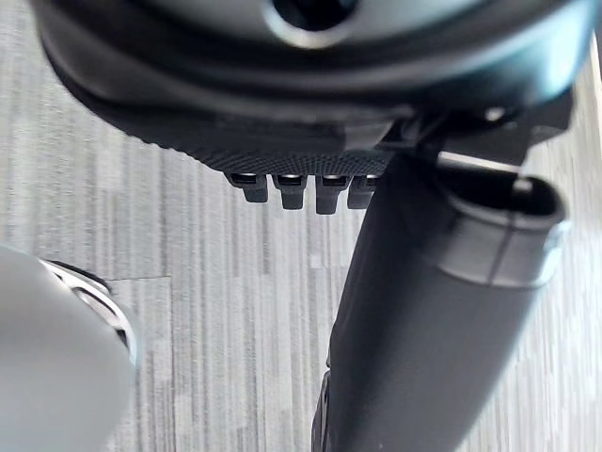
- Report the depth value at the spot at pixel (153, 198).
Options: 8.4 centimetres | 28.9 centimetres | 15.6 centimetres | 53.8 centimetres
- 53.8 centimetres
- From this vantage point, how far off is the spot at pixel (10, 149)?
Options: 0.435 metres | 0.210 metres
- 0.435 metres
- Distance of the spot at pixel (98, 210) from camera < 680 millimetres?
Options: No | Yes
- Yes
